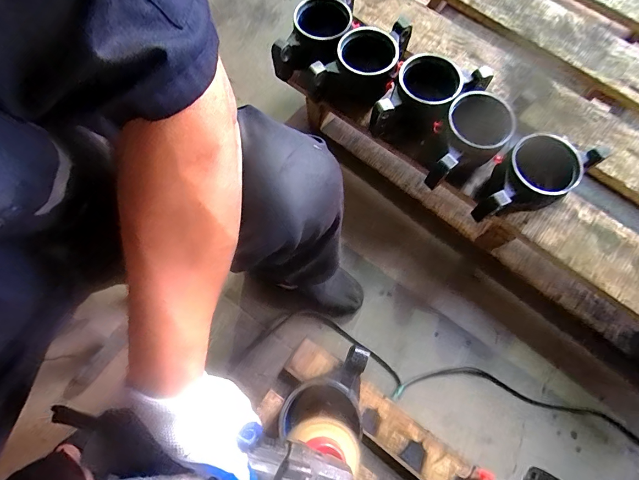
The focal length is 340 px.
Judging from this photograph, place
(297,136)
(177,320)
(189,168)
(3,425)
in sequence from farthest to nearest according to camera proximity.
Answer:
1. (3,425)
2. (297,136)
3. (177,320)
4. (189,168)

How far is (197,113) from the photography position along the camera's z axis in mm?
197

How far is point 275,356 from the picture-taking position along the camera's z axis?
2.210ft

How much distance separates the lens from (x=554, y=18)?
84.1 centimetres

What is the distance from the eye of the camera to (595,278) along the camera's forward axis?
0.60 metres

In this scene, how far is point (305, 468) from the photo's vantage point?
1.087ft

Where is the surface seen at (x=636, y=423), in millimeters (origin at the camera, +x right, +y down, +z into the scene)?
(593, 343, 628)

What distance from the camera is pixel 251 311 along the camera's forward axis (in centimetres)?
70.3

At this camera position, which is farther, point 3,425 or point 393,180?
point 393,180

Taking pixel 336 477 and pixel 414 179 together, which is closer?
pixel 336 477

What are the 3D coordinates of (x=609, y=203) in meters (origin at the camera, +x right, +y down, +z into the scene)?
(0.662, -0.083, 0.767)

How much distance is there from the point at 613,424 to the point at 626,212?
45.2 cm

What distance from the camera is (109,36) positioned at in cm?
15.7

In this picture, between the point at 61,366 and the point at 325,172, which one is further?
the point at 61,366

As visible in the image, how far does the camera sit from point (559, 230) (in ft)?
2.09

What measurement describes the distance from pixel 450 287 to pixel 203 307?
586 millimetres

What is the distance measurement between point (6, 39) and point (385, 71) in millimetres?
609

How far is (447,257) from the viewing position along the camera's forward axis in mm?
732

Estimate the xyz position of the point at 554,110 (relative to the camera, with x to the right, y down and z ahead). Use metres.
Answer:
(0.521, -0.287, 0.747)

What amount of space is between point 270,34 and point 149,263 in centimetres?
93.2

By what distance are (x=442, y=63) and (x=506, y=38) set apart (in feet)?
1.27

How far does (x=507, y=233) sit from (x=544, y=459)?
0.42 m

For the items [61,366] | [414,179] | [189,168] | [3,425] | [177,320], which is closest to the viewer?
[189,168]
